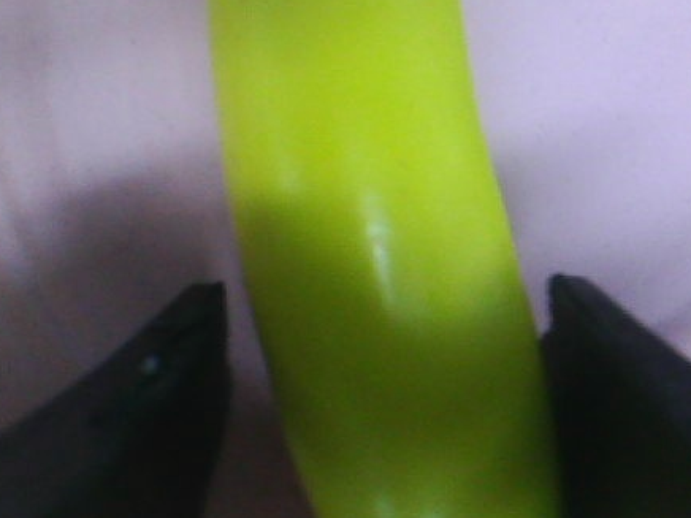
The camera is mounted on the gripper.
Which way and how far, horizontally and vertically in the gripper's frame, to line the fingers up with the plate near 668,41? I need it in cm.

Shift 5.6 cm right and 3.8 cm up.

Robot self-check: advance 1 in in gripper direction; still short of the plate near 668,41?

yes

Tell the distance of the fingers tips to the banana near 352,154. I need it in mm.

Around 40 mm to the banana near 352,154.

